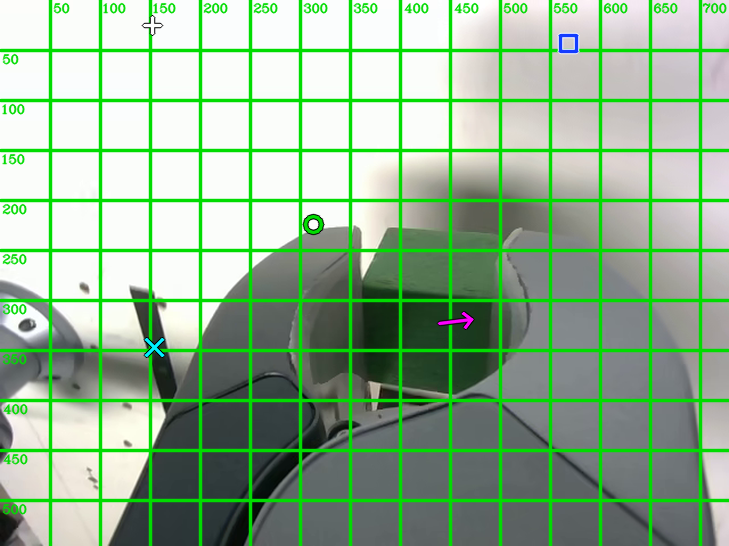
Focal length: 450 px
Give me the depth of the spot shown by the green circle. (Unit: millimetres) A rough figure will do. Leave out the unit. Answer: 260
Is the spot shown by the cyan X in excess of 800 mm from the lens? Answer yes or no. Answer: no
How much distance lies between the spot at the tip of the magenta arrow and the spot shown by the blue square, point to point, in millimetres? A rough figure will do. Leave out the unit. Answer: 140
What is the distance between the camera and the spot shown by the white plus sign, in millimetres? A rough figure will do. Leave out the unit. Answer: 218
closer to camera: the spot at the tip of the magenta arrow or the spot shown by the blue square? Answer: spot at the tip of the magenta arrow
